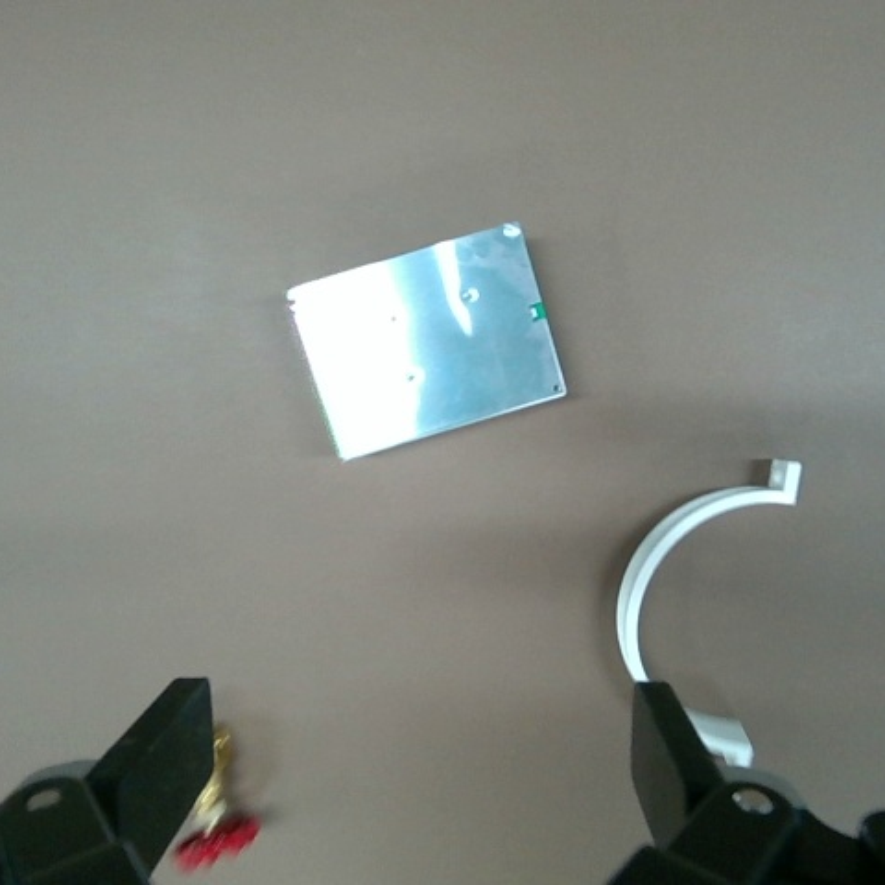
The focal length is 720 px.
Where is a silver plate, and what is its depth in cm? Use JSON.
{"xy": [426, 342], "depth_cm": 39.2}
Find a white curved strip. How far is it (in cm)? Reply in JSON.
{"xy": [725, 736], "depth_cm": 44.1}
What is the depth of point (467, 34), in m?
0.410
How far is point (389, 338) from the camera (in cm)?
39.1
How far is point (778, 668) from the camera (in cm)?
45.8
